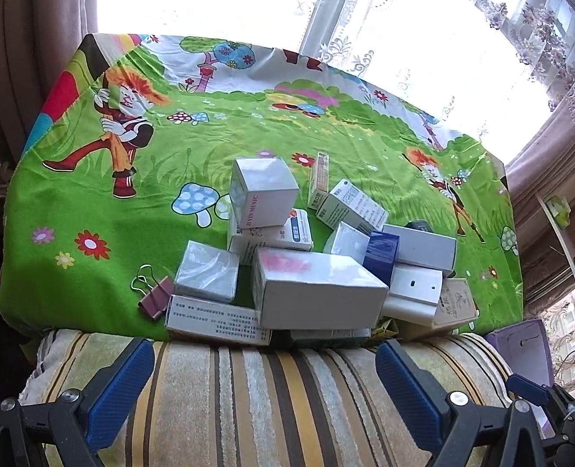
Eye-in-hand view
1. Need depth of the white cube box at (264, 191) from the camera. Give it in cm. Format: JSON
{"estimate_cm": 18.6}
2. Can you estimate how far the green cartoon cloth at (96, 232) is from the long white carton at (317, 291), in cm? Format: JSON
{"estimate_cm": 20.2}
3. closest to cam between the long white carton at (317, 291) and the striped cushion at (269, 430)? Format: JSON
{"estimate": "striped cushion"}
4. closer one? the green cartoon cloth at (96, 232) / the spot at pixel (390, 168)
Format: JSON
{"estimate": "green cartoon cloth at (96, 232)"}
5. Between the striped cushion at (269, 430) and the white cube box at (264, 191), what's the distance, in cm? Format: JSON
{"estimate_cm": 15.2}
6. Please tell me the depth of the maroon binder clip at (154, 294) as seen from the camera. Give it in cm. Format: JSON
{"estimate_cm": 18.4}
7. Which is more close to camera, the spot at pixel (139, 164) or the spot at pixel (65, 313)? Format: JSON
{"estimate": "spot at pixel (65, 313)"}
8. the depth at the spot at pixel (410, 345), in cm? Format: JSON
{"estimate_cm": 21.2}
